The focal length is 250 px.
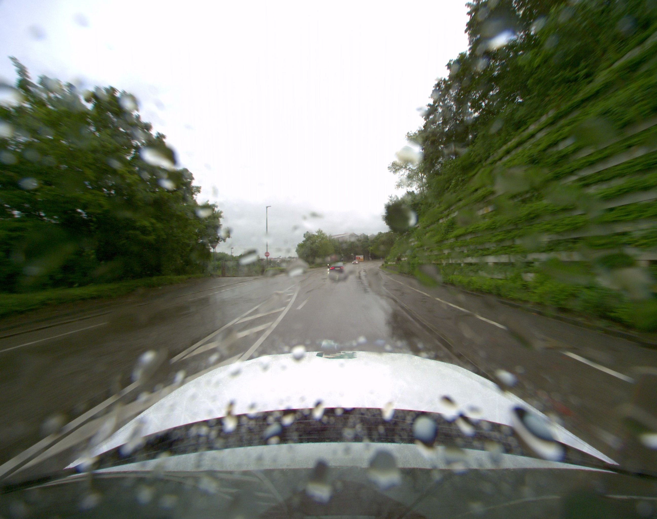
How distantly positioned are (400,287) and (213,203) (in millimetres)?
16187

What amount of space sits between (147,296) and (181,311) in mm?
4215

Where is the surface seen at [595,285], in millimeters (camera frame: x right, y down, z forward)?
(4965, 523, 4660)

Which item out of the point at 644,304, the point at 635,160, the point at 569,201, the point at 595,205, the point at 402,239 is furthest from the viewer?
the point at 402,239

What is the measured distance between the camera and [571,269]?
6329 mm

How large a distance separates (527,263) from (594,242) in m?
2.20

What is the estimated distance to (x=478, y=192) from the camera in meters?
11.7

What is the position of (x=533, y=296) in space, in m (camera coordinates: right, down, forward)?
(4.99, 0.95, 6.12)

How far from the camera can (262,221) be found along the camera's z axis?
29.6 meters

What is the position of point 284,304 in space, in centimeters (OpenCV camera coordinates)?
(-164, 154, 823)

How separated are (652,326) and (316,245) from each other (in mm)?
58367

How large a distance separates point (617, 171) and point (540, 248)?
231 centimetres

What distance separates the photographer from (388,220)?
35.8 meters

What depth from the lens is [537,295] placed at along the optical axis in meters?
5.95

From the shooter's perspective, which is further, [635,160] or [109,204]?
[109,204]

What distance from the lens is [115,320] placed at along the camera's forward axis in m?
6.13

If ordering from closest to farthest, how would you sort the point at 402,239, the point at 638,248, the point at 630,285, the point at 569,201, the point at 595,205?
the point at 638,248 < the point at 630,285 < the point at 595,205 < the point at 569,201 < the point at 402,239

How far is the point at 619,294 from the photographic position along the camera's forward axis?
4536 millimetres

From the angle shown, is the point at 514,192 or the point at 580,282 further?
the point at 514,192

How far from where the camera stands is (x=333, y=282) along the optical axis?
988 inches

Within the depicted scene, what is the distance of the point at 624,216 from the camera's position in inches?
194

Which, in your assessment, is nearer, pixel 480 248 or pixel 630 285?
pixel 630 285

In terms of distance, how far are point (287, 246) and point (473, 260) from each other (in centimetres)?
2280
